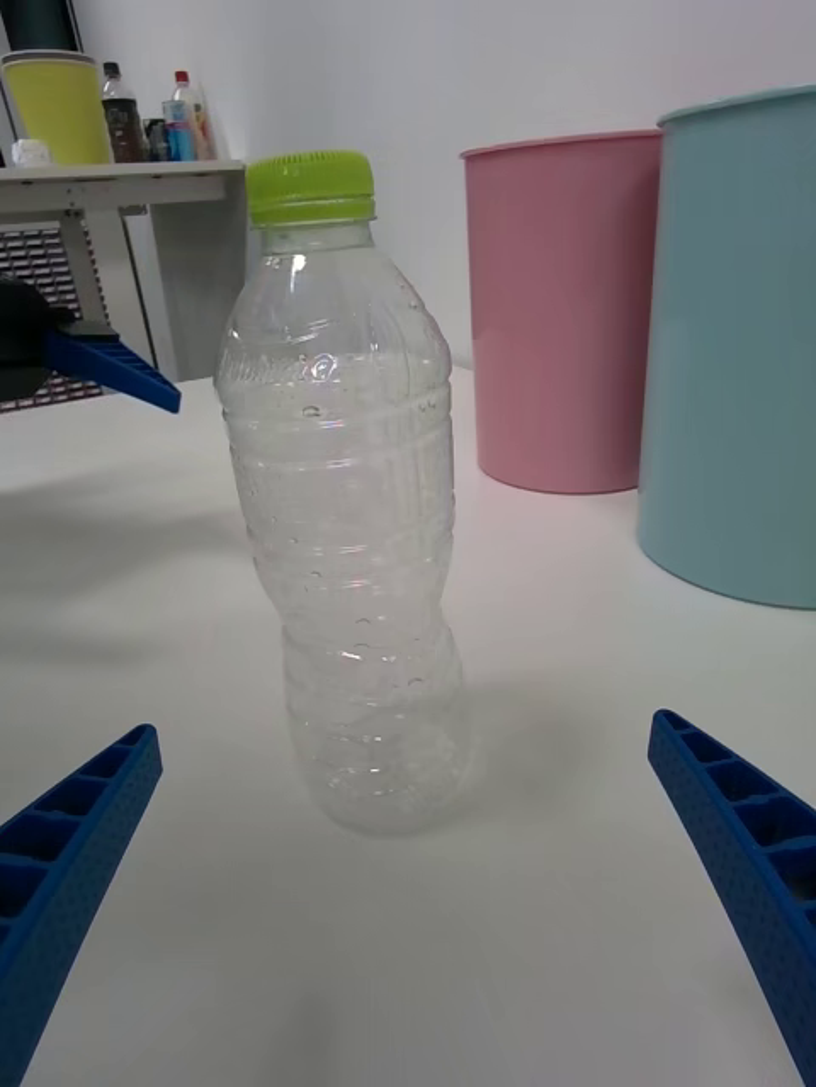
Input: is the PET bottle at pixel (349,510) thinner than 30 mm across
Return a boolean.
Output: false
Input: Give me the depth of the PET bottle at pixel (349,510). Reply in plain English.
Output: Looks like 170 mm.
